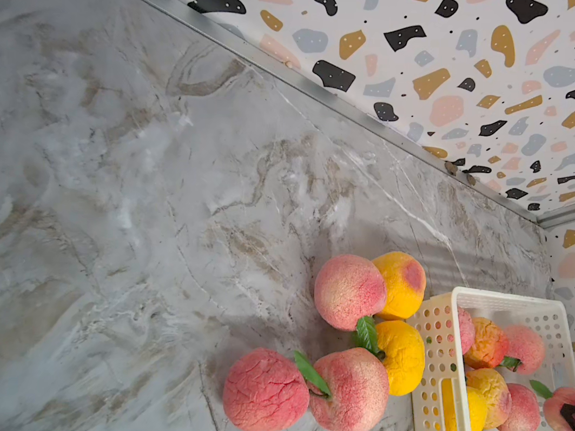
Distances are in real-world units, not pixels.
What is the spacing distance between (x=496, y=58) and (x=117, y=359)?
1.596ft

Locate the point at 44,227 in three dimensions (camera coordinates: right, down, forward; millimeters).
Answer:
(-157, 10, 275)

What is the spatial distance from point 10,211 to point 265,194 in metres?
0.188

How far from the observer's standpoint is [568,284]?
731mm

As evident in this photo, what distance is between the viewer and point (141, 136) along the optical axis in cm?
32.9

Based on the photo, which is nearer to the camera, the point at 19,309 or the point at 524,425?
the point at 19,309

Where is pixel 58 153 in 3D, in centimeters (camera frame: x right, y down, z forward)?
(-15.6, -3.7, 29.4)

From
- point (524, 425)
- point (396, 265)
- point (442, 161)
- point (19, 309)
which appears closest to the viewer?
point (19, 309)

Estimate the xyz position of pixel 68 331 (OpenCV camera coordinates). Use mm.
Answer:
(-141, 74, 262)

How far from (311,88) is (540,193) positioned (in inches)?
22.21

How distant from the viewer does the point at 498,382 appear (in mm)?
401

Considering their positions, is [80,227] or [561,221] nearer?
[80,227]

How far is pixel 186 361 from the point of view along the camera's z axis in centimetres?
29.1

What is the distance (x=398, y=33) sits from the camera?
1.357 feet

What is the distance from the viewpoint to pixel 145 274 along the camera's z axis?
0.296 meters

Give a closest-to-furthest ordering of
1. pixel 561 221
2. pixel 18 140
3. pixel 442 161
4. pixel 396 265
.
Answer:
1. pixel 18 140
2. pixel 396 265
3. pixel 442 161
4. pixel 561 221

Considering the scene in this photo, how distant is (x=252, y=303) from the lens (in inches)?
13.10

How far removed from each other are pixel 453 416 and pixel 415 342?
93 millimetres

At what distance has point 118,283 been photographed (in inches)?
11.24

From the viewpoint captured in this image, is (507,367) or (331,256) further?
(507,367)

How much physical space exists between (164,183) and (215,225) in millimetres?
50

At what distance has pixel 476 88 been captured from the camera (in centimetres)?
47.3

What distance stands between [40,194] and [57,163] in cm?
2.4
